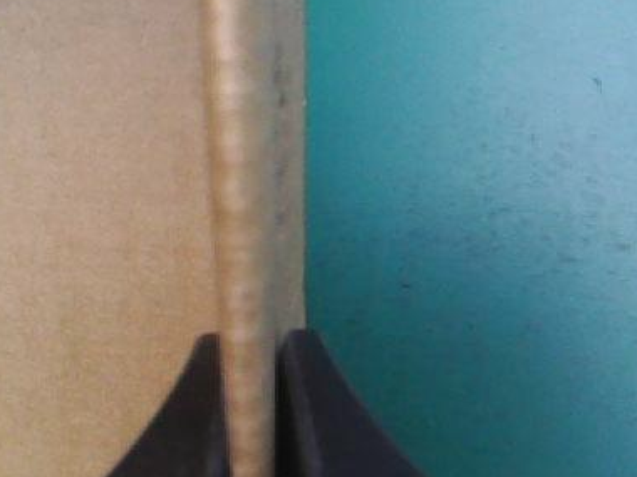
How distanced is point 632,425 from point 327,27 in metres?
0.221

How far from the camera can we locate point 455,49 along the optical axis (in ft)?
1.249

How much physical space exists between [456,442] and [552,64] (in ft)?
0.538

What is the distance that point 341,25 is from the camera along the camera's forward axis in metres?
0.404

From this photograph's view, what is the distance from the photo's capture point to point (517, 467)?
0.338 meters

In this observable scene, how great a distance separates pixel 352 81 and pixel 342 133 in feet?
0.086

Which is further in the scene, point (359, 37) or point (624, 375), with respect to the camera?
point (359, 37)

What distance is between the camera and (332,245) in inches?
15.12

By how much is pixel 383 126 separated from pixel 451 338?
10.2cm

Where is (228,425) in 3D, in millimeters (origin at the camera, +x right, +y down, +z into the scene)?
(-10, 21, 93)

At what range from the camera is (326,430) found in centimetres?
9.2

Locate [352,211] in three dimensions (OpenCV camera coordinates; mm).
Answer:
(16, -12, 383)

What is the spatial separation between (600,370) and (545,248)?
51 millimetres

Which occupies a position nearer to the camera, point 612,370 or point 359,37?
point 612,370

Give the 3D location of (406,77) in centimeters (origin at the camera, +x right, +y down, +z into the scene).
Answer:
(4.1, -7.5, 38.6)

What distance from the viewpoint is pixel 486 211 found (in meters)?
0.361

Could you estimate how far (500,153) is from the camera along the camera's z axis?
14.33 inches

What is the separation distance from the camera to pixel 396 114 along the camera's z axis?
0.385m

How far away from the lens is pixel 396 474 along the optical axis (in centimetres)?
8.5

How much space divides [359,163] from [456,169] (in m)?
0.045
